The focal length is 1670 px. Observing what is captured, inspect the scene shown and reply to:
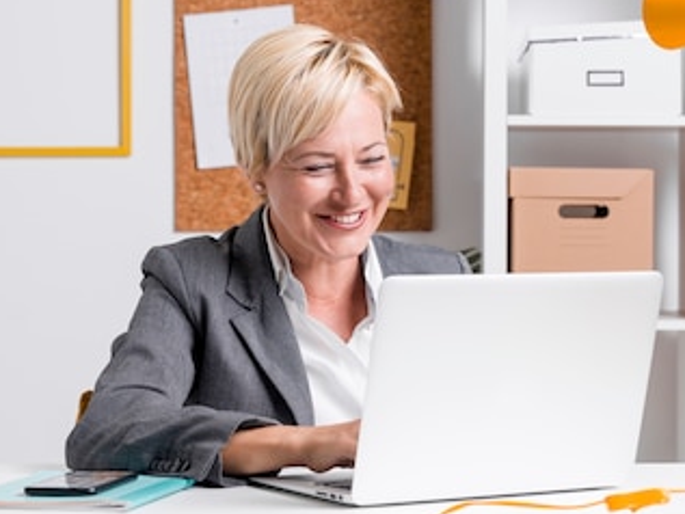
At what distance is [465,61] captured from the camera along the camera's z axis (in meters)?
3.61

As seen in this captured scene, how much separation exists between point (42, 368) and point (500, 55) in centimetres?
123

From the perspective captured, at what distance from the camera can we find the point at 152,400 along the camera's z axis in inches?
79.4

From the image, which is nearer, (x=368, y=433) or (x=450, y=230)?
(x=368, y=433)

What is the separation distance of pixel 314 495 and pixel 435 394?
20 cm

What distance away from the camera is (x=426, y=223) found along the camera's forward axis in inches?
143

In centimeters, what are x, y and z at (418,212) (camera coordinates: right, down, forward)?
(16, -10, 362)

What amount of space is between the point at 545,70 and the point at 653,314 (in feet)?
5.16

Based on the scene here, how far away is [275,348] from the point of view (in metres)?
2.24

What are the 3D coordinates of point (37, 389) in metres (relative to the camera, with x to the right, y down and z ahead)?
(-0.66, 0.29, 3.68)

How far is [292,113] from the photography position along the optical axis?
226cm

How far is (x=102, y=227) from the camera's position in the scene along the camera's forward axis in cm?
366

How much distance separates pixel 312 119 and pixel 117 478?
2.08ft

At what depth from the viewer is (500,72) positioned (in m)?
3.26

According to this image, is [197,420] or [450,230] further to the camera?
[450,230]

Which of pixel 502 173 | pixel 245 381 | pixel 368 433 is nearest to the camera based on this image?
pixel 368 433

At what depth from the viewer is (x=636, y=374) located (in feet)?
5.83

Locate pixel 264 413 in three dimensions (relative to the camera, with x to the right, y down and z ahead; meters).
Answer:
(-0.10, 0.21, 2.22)

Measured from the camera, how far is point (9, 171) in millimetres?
3667

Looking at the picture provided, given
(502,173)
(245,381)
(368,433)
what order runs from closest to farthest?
(368,433)
(245,381)
(502,173)

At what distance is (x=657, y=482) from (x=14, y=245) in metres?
2.11

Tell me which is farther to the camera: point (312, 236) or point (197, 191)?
point (197, 191)

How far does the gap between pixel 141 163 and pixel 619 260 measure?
1.07 m
